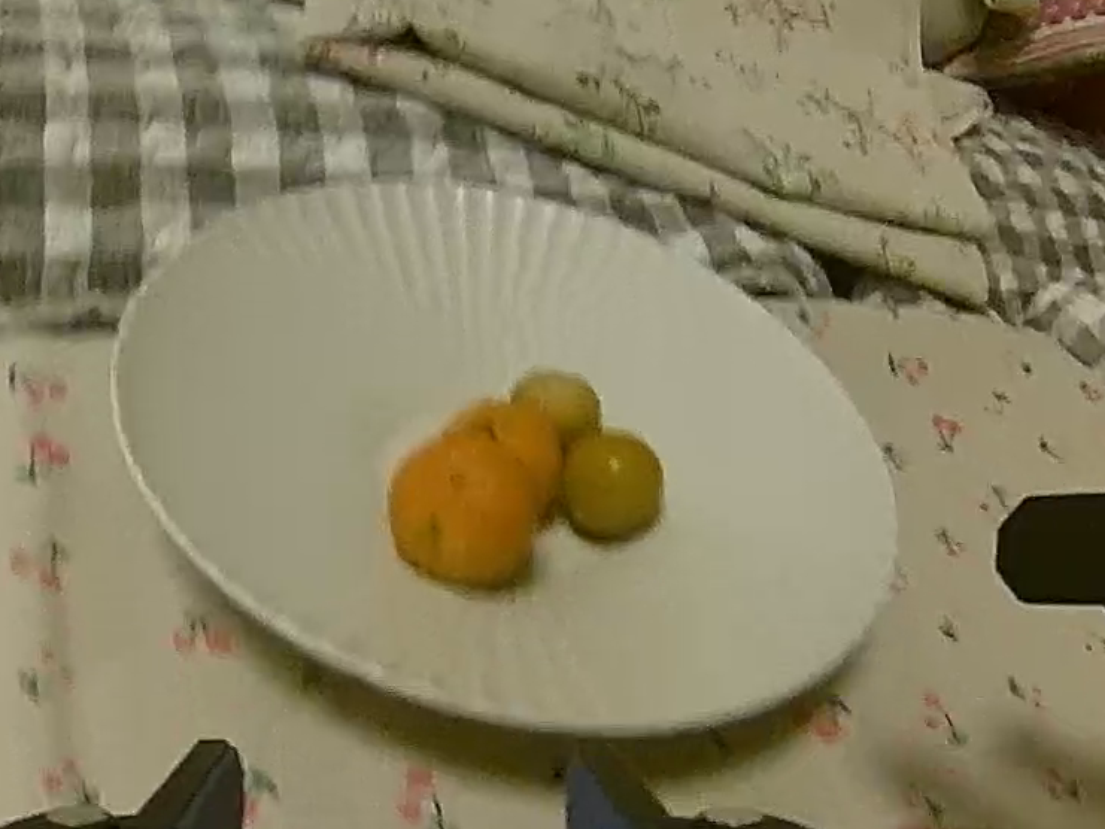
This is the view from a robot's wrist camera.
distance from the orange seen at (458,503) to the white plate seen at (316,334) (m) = 0.086
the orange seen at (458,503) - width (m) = 0.035
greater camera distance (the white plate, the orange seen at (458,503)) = white plate
